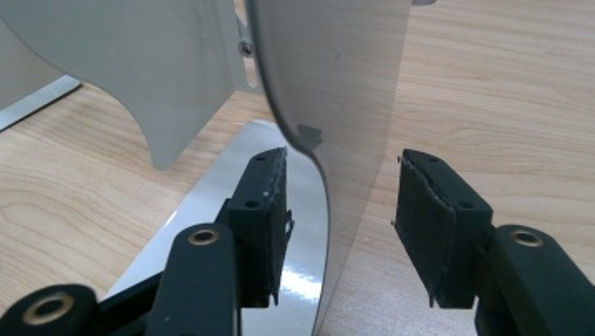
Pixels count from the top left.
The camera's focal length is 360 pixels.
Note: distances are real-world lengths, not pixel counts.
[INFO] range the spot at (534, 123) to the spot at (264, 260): 21.8 cm
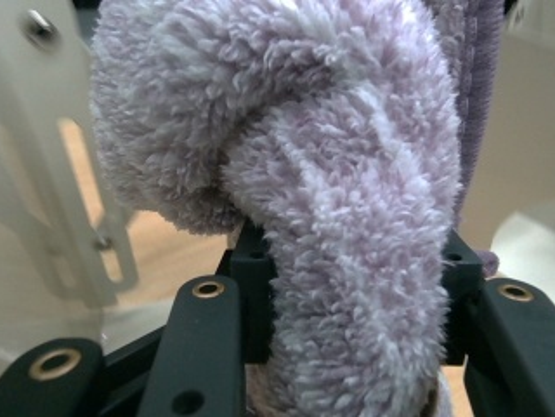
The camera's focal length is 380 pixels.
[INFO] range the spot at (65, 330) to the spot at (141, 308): 3.9 cm
